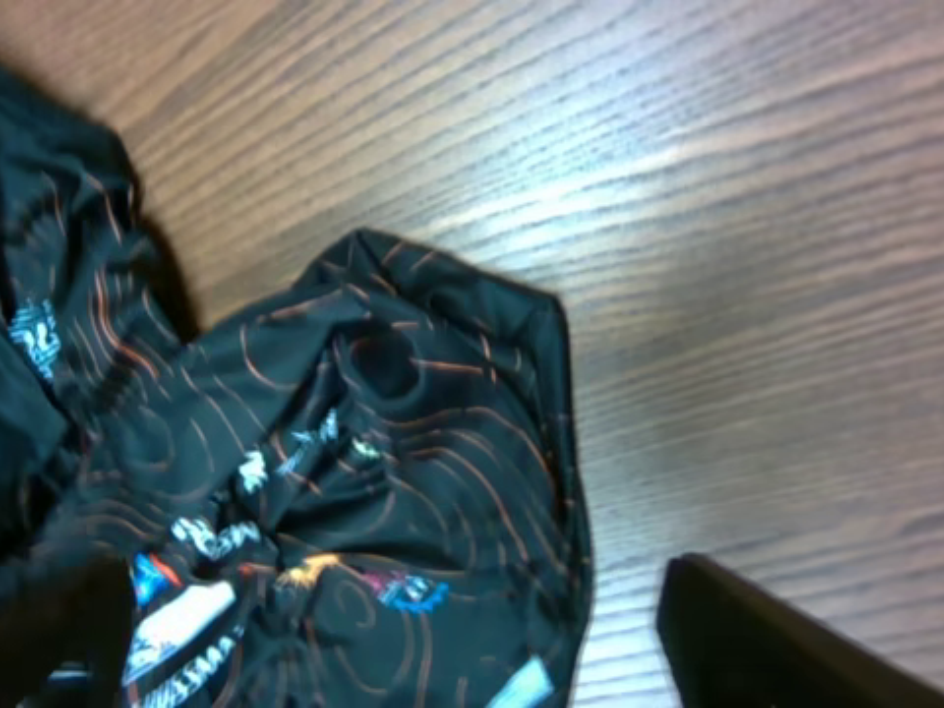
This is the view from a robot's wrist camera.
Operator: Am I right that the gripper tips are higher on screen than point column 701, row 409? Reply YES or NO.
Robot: NO.
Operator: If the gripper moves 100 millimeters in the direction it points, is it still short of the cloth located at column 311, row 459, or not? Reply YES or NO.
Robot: YES.
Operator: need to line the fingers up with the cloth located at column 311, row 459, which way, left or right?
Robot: Left.
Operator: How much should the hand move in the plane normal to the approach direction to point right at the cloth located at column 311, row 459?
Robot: Left 39 millimeters; down 94 millimeters.
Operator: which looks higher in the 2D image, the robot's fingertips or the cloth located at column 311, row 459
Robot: The cloth located at column 311, row 459.
